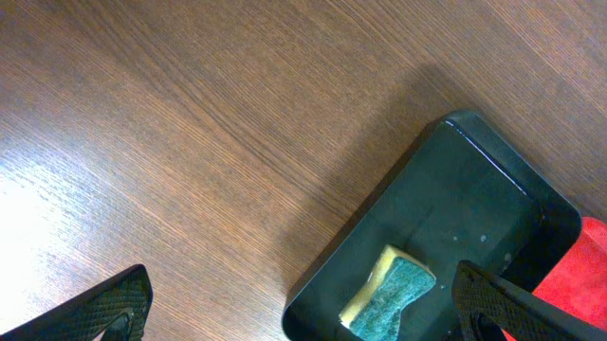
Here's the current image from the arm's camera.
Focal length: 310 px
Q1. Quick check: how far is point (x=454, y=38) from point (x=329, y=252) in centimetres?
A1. 25.5 cm

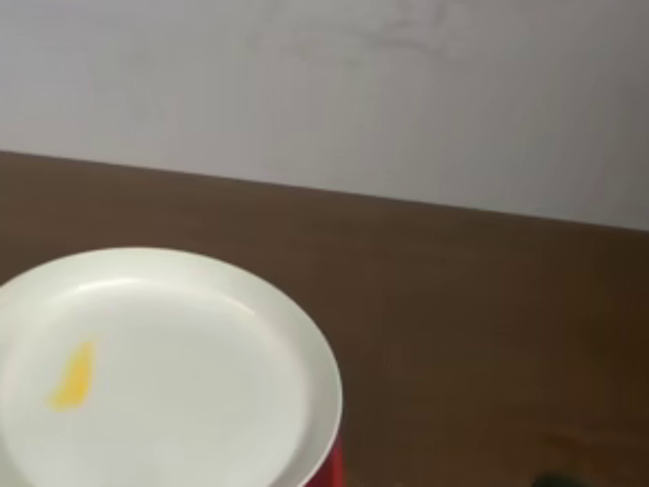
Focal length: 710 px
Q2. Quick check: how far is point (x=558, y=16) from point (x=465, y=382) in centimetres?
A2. 31.5 cm

